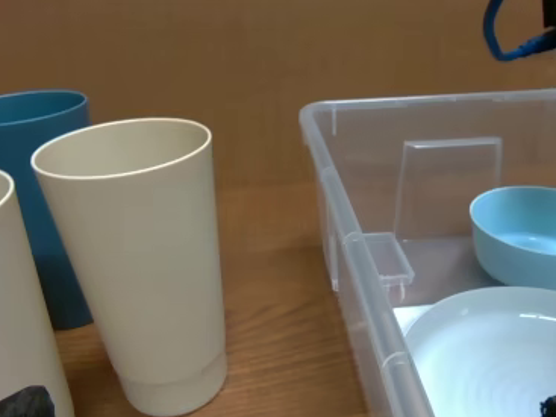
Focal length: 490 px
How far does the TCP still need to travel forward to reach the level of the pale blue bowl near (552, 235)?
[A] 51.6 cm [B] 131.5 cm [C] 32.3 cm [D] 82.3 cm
[C] 32.3 cm
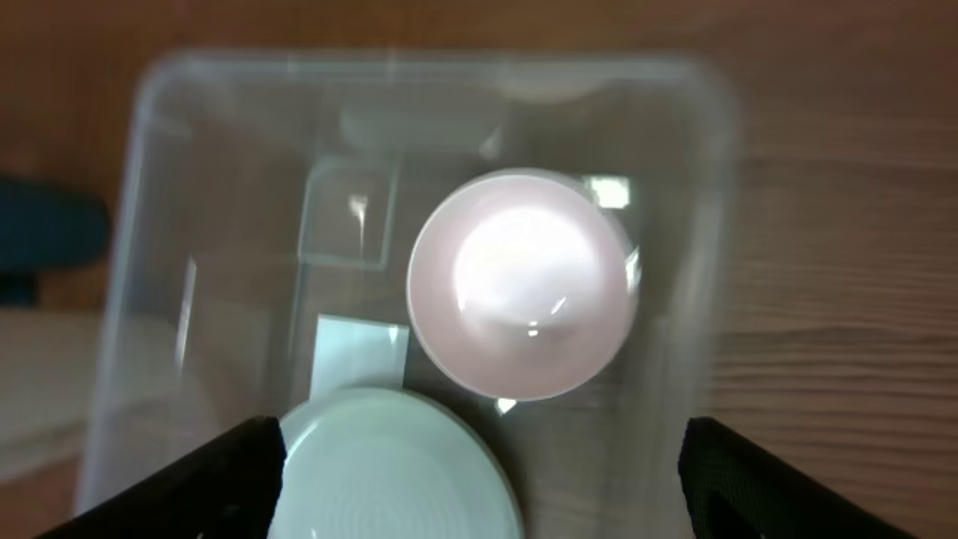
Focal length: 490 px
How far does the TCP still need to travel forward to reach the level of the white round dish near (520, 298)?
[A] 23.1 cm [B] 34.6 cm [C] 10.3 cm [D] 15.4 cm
[D] 15.4 cm
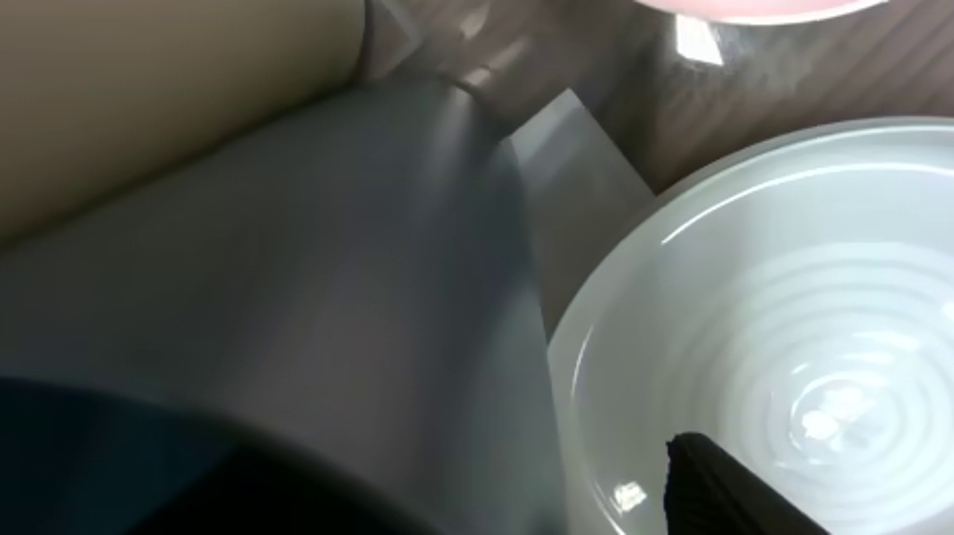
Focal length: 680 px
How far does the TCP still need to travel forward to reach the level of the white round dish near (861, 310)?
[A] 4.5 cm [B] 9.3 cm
[B] 9.3 cm
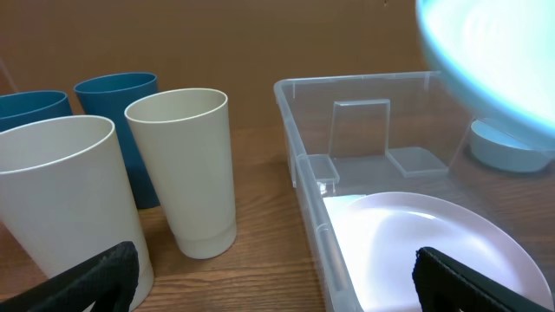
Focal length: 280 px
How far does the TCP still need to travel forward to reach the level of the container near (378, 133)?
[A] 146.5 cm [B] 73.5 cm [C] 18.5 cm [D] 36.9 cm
[D] 36.9 cm
